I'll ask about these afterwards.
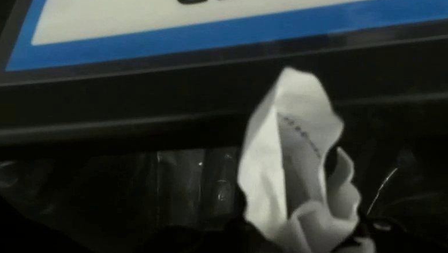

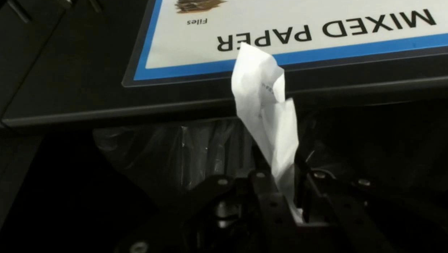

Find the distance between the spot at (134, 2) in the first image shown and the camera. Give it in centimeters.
16.1
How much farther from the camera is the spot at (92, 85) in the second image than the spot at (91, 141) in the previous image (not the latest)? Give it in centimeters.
6.5
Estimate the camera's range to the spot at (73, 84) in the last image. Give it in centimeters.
21.0
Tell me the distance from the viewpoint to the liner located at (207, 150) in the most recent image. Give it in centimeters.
47.9
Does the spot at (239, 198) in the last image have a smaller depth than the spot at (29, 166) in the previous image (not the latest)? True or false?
true
